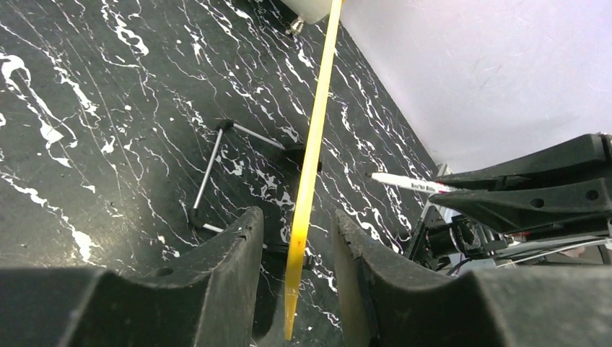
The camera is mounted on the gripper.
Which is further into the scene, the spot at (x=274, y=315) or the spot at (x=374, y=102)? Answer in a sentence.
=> The spot at (x=374, y=102) is deeper.
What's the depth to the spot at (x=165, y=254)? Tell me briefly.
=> Depth: 12.6 in.
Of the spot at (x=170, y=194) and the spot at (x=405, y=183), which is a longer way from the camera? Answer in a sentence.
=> The spot at (x=170, y=194) is the farther one.
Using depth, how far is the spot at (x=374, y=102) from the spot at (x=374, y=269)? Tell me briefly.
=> About 27.6 in.
